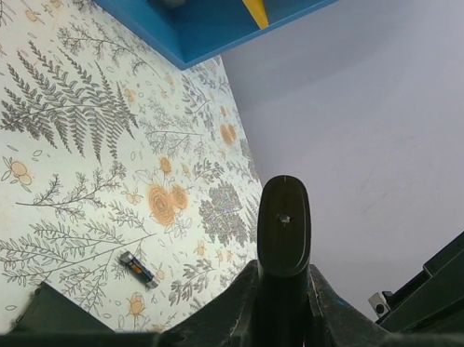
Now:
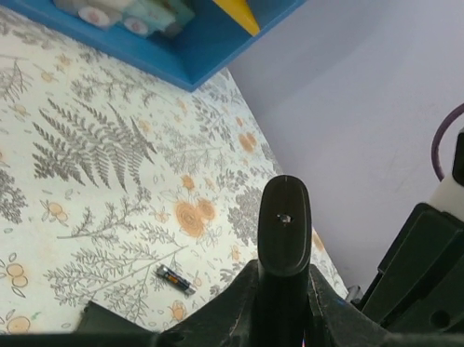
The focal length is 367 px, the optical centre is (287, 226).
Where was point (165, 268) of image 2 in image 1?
[130, 255]
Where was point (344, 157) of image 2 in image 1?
[319, 169]
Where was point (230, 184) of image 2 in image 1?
[206, 175]
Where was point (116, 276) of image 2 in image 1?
[76, 257]
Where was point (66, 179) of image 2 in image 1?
[37, 137]
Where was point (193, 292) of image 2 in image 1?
[155, 285]
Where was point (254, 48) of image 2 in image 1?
[251, 40]
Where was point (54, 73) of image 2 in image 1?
[40, 14]
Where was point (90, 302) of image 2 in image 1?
[43, 284]
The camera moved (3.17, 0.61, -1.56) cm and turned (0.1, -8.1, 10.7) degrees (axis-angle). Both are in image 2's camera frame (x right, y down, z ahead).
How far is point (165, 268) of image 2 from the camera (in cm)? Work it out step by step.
Same point in image 1: (130, 255)
Lens distortion: small
Corrected for the turn = (130, 255) rotated by (-0.1, 8.1, -10.7) degrees = (196, 277)
Parallax in x = 196 - 165 = 31 px
Pixels from centre = 196 - 287 = -91 px
Depth = (focal length · move right - pixels from centre · move ahead) / parallax = (367 · 3.17 - (-91) · (-1.56)) / 31 = (1163.39 - 141.96) / 31 = 1021.43 / 31 = 32.9 cm
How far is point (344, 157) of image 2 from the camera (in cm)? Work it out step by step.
Same point in image 1: (319, 169)
Lens distortion: small
Corrected for the turn = (319, 169) rotated by (-0.1, 8.1, -10.7) degrees = (361, 159)
Parallax in x = 361 - 344 = 17 px
Pixels from centre = 361 - 287 = 74 px
Depth = (focal length · move right - pixels from centre · move ahead) / parallax = (367 · 3.17 - 74 · (-1.56)) / 17 = (1163.39 - (-115.44)) / 17 = 1278.83 / 17 = 75.2 cm
